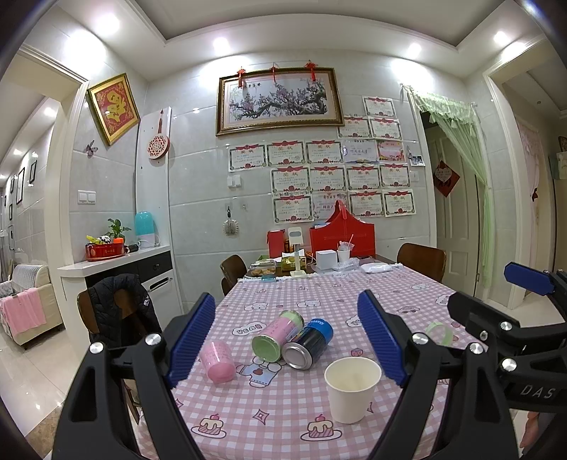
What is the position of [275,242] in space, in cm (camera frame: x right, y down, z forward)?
(-6.4, 3.8, 137.7)

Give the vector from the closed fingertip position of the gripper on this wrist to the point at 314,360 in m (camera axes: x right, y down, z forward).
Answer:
(0.054, 0.193, 0.223)

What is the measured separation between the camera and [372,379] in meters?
0.227

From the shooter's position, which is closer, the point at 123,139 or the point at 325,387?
the point at 325,387

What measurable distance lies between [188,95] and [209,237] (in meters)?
1.251

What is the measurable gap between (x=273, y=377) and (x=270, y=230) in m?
1.228

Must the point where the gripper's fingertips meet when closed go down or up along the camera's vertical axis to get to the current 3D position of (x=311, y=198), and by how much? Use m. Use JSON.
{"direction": "up", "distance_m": 0.302}

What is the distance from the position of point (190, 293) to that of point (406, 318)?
155.1 cm

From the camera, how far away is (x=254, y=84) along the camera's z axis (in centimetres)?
142.5

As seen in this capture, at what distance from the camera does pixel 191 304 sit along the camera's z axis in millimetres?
1593

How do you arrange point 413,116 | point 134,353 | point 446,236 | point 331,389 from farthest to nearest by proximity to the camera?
1. point 446,236
2. point 413,116
3. point 331,389
4. point 134,353

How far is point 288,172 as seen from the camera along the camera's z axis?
1496 millimetres

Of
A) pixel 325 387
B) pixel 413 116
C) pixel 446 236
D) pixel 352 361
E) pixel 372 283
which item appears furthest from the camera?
pixel 446 236

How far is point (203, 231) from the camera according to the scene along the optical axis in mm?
1545

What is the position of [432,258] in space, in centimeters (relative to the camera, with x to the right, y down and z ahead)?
(74.0, 11.0, 91.5)

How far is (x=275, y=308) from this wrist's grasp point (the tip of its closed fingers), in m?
0.573

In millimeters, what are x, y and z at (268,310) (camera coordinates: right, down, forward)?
(-53, 230, 659)

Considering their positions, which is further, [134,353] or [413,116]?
[413,116]

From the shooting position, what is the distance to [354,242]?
1313 mm

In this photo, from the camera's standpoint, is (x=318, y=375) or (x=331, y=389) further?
(x=318, y=375)

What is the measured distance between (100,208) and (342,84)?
2.049m

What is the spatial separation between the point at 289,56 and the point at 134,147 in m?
1.551

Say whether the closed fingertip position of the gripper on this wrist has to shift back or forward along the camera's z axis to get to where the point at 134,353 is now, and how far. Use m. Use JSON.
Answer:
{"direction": "back", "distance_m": 0.070}

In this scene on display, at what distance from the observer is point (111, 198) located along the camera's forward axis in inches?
47.52

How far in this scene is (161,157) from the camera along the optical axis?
146.4cm

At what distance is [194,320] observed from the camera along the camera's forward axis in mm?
90

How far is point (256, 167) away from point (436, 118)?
165.5 cm
